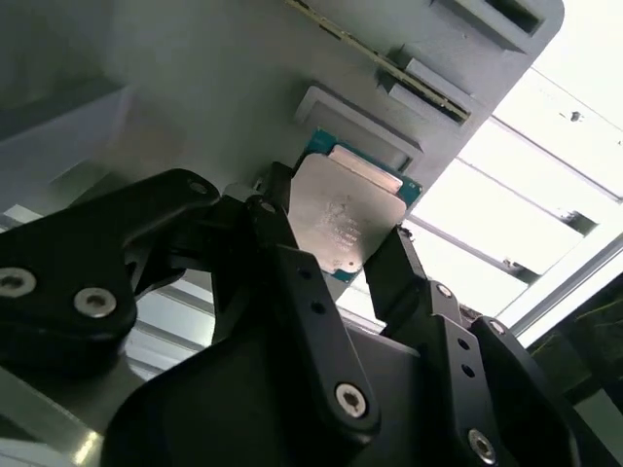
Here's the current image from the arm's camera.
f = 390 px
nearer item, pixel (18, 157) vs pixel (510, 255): pixel (18, 157)
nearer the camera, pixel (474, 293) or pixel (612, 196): pixel (612, 196)
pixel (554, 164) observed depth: 187 millimetres
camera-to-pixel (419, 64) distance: 138 millimetres
